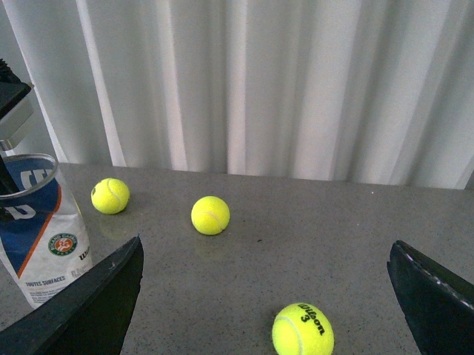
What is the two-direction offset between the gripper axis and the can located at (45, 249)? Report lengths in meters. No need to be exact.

left: 0.20; down: 0.13

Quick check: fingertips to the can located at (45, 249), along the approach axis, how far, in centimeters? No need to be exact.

14

